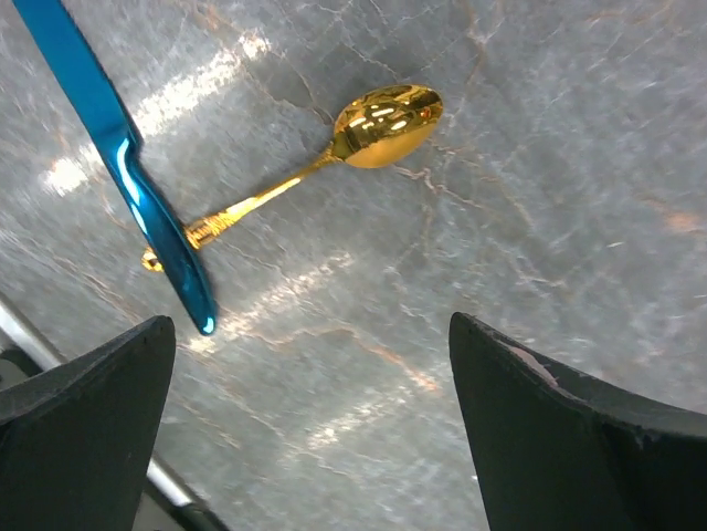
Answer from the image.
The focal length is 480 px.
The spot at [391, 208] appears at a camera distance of 25.0 cm.
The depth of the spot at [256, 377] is 27.4 cm.
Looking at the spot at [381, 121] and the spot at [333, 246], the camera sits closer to the spot at [381, 121].
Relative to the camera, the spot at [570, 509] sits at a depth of 8.2 cm.
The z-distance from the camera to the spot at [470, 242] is 26.4 cm.
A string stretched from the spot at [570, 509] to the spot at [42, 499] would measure 8.7 cm.
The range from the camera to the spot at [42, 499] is 7.3 cm.
